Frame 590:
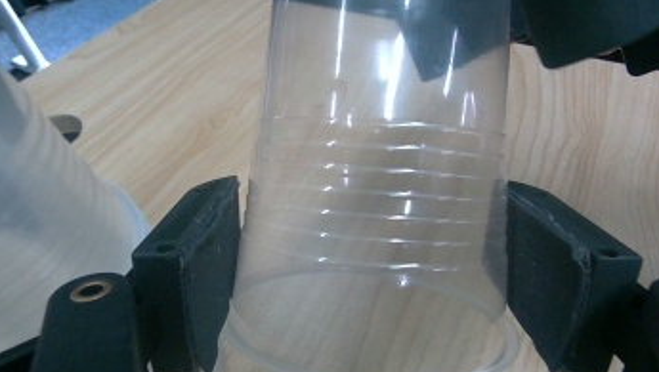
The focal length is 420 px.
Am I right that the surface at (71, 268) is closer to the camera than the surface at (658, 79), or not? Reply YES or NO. YES
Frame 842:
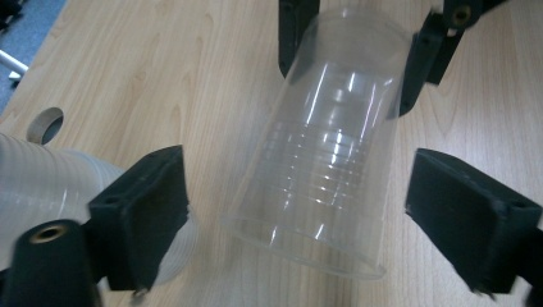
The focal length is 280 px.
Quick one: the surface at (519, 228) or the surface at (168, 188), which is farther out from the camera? the surface at (168, 188)
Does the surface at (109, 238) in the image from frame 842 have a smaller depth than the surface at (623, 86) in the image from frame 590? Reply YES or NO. YES
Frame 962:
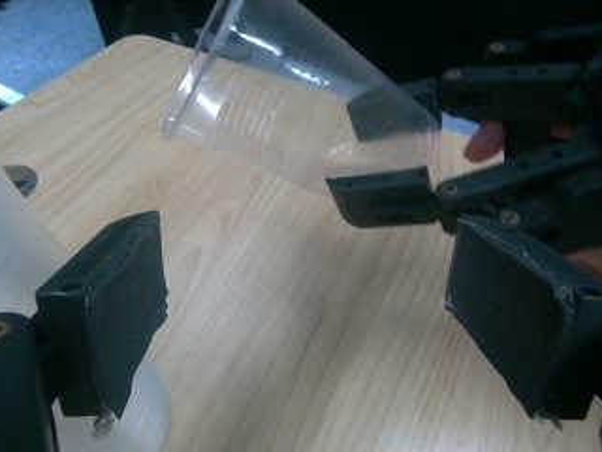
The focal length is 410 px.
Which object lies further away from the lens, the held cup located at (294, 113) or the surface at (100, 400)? the held cup located at (294, 113)
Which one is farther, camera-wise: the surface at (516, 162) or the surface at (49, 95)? the surface at (49, 95)
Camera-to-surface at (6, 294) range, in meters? 0.088 m
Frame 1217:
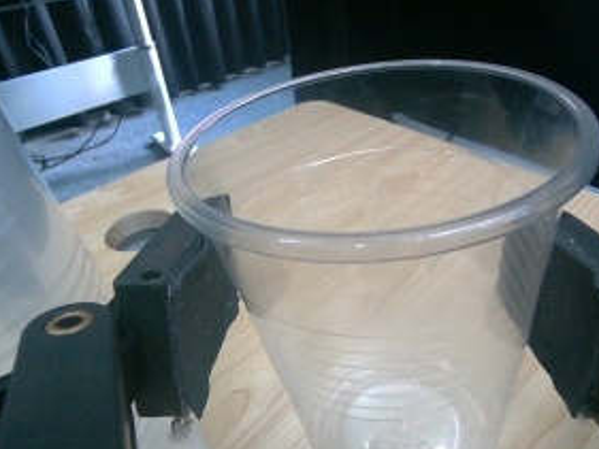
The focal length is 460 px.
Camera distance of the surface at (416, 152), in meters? 0.118 m
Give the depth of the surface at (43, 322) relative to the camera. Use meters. 0.076 m
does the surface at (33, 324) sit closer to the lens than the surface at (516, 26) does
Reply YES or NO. YES
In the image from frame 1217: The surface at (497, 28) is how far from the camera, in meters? 1.106 m
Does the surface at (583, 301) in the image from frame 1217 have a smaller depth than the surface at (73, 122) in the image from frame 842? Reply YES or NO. YES
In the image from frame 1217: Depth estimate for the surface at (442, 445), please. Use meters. 0.089 m
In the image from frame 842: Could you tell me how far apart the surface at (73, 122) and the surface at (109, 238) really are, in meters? 0.298 m
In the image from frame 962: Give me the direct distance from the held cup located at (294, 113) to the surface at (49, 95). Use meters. 0.351 m
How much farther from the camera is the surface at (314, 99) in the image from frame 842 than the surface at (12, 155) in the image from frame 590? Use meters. 0.021 m
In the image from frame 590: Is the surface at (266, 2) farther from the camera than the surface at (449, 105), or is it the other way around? the surface at (266, 2)
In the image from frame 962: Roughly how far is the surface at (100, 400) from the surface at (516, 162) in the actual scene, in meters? 0.137 m
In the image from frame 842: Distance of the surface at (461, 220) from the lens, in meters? 0.074 m
